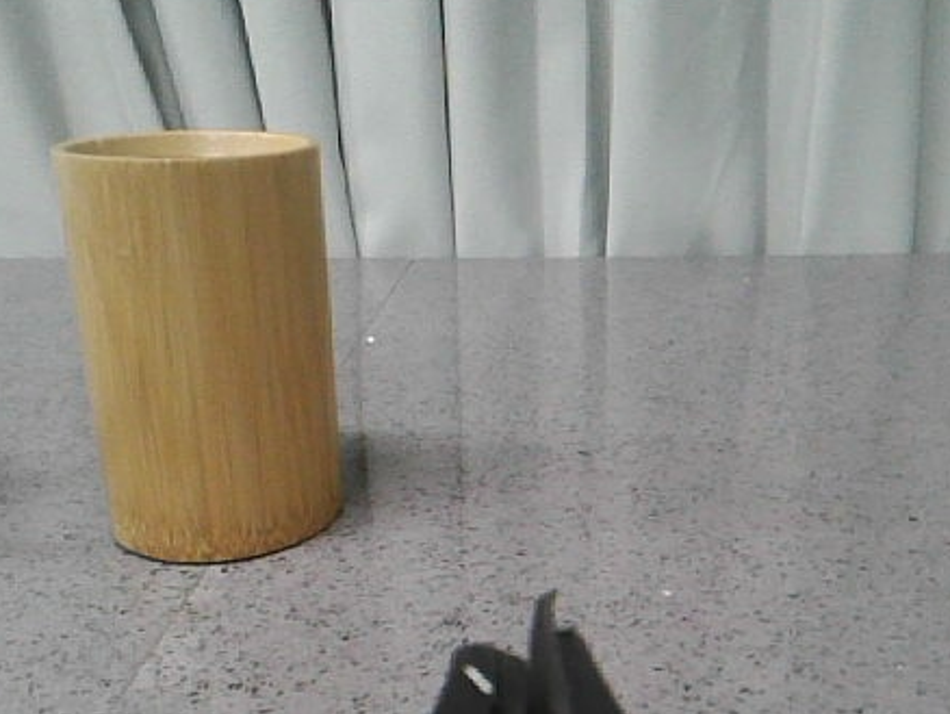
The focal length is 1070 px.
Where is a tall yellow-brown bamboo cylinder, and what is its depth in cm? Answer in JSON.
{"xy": [209, 337], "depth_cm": 32.4}
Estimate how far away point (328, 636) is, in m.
0.310
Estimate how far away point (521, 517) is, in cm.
37.9
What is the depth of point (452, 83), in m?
0.725
